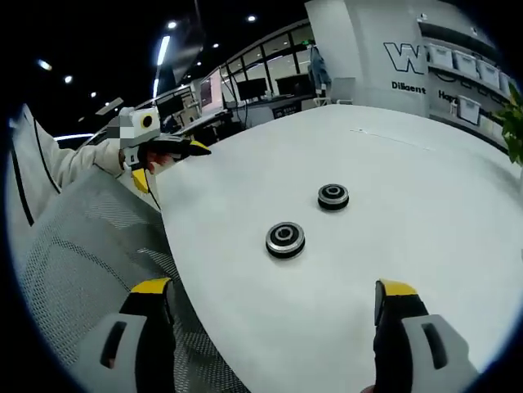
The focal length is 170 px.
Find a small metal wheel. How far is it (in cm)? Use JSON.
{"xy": [286, 237], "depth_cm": 18.4}
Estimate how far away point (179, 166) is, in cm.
58.5
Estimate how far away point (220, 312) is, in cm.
14.3
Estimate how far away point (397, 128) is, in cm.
45.3
